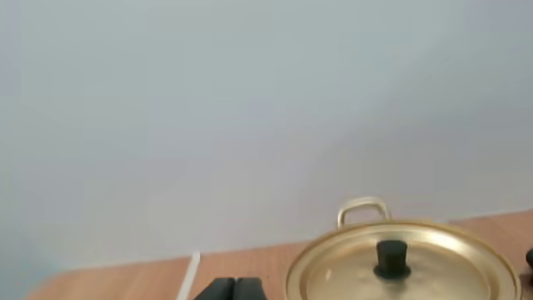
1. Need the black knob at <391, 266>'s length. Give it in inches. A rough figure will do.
Best guess, 1 in.
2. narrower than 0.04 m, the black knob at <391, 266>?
Yes.
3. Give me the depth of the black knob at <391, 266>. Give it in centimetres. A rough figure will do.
The camera is 29 cm from the black knob at <391, 266>.
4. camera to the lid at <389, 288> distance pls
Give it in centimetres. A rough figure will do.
28 cm from the camera.
